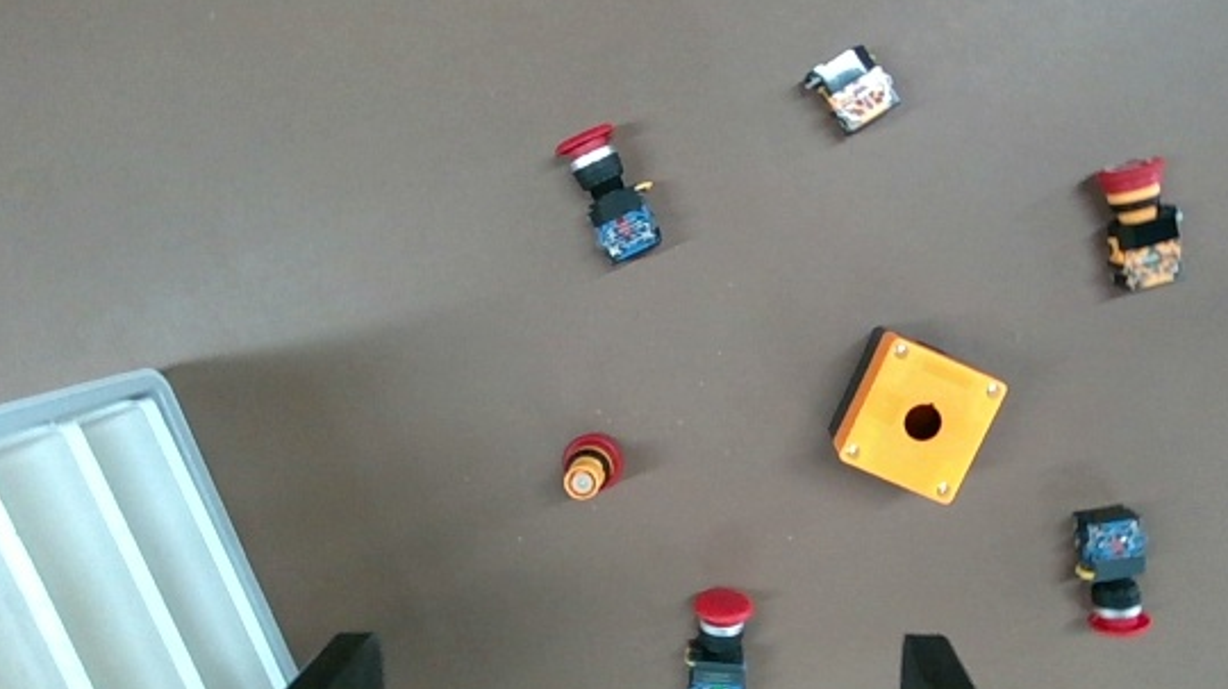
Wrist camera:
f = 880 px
| the orange box at pixel column 915, row 417 width (real) | 3 inches. |
